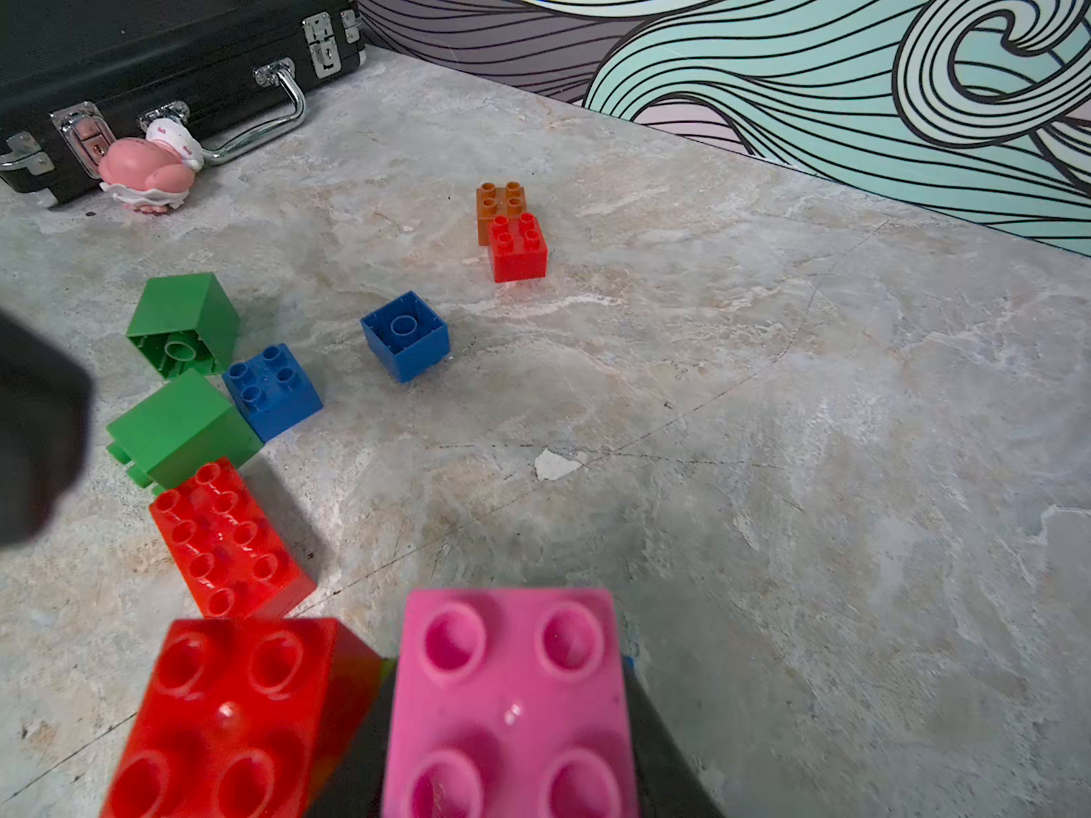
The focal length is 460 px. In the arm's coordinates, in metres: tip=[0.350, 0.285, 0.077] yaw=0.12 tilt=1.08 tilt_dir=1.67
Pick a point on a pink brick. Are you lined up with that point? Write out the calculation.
Pink brick: pixel (509, 701)
Spot straight below the gripper: (502, 666)
Offset right in the image ≈ 0.000 m
Offset up in the image ≈ -0.008 m
Image right, in the arm's axes = (cos(yaw), sin(yaw)) = (cos(0.12), sin(0.12)) = (0.993, 0.120)
Image up, in the arm's axes = (-sin(yaw), cos(yaw)) = (-0.120, 0.993)
Move = offset right × image right + offset up × image up = 0.000 × (0.993, 0.120) + (-0.008) × (-0.120, 0.993) = (0.001, -0.008) m
Target = tip + move = (0.350, 0.285) + (0.001, -0.008) = (0.351, 0.277) m
Length of the move = √(0.001² + (-0.008)²) = 0.008 m
Lined up (within 0.02 m)? 0.008 < 0.02, so yes
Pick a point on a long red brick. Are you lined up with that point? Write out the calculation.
Long red brick: pixel (225, 538)
Spot straight below the gripper: (502, 666)
Offset right in the image ≈ -0.104 m
Offset up in the image ≈ 0.049 m
Image right, in the arm's axes = (cos(yaw), sin(yaw)) = (cos(0.12), sin(0.12)) = (0.993, 0.120)
Image up, in the arm's axes = (-sin(yaw), cos(yaw)) = (-0.120, 0.993)
Move = offset right × image right + offset up × image up = -0.104 × (0.993, 0.120) + 0.049 × (-0.120, 0.993) = (-0.109, 0.036) m
Target = tip + move = (0.350, 0.285) + (-0.109, 0.036) = (0.241, 0.321) m
Length of the move = √((-0.109)² + 0.036²) = 0.115 m
Lined up (within 0.02 m)? 0.115 ≥ 0.02, so no
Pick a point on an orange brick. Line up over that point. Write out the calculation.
Orange brick: pixel (500, 201)
Spot straight below the gripper: (502, 666)
Offset right in the image ≈ -0.001 m
Offset up in the image ≈ 0.262 m
Image right, in the arm's axes = (cos(yaw), sin(yaw)) = (cos(0.12), sin(0.12)) = (0.993, 0.120)
Image up, in the arm's axes = (-sin(yaw), cos(yaw)) = (-0.120, 0.993)
Move = offset right × image right + offset up × image up = -0.001 × (0.993, 0.120) + 0.262 × (-0.120, 0.993) = (-0.032, 0.260) m
Target = tip + move = (0.350, 0.285) + (-0.032, 0.260) = (0.318, 0.545) m
Length of the move = √((-0.032)² + 0.260²) = 0.262 m
Lined up before moving (within 0.02 m)? 0.262 ≥ 0.02, so no
